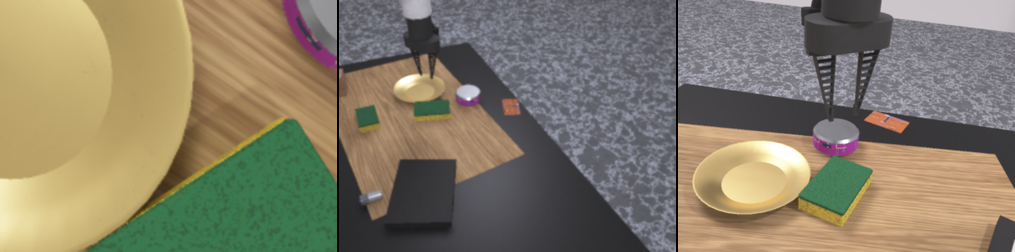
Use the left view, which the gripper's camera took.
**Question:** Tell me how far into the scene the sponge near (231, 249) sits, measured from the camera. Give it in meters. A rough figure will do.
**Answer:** 0.21

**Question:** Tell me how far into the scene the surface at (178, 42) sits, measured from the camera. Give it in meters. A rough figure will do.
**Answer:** 0.22

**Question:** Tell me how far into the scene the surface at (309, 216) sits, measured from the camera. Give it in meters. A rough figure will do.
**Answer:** 0.21

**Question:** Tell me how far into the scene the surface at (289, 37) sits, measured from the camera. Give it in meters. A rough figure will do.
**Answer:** 0.24

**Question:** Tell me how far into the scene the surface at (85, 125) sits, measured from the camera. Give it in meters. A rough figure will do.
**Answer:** 0.24

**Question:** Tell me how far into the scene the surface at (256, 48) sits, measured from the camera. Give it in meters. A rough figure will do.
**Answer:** 0.24

